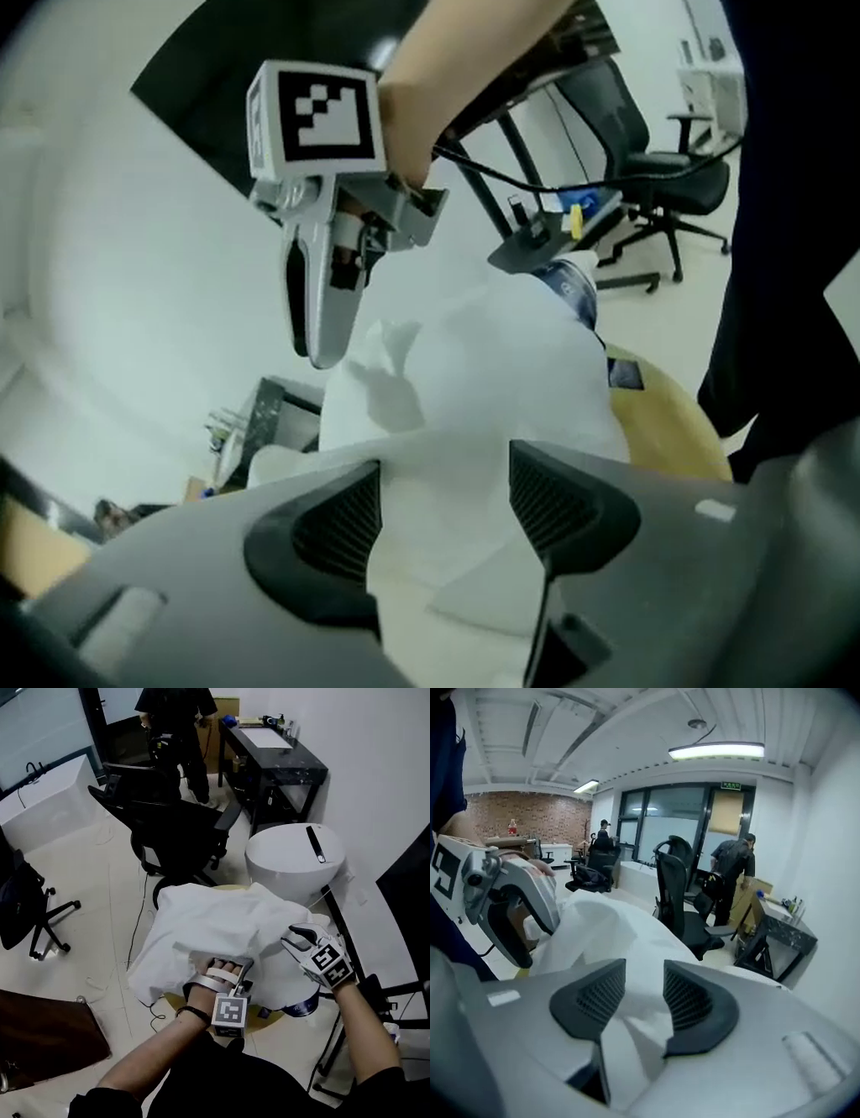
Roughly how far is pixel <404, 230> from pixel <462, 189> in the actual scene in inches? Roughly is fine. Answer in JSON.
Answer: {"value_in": 35}
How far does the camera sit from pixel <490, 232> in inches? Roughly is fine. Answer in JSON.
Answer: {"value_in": 39}
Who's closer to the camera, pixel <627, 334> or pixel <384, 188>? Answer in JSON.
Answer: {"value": "pixel <384, 188>"}
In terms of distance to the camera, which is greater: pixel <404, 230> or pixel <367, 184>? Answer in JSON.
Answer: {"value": "pixel <404, 230>"}
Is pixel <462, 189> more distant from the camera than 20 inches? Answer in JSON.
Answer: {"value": true}
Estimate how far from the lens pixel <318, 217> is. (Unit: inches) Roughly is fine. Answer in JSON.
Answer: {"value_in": 5}
